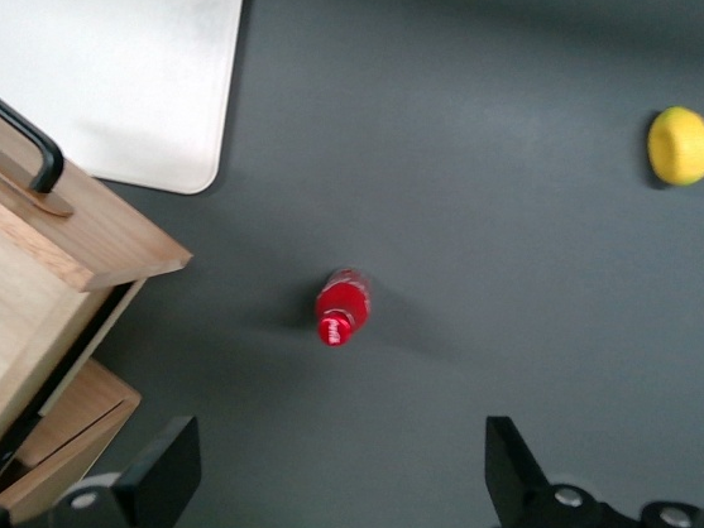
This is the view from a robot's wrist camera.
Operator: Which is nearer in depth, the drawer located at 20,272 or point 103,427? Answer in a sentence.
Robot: Depth-wise, of the drawer located at 20,272 and point 103,427, the nearer is the drawer located at 20,272.
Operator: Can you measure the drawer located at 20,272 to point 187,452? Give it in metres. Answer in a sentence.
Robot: The Euclidean distance from the drawer located at 20,272 to point 187,452 measures 0.295 m.
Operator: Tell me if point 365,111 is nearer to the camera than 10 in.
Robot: no
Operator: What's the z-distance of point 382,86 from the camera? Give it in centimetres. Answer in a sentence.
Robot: Seen from the camera, point 382,86 lies at a depth of 56.3 cm.
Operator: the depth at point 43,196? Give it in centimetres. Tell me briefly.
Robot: Point 43,196 sits 31.4 cm from the camera.
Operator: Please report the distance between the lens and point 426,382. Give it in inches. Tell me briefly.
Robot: Looking through the camera, point 426,382 is about 24.1 in away.
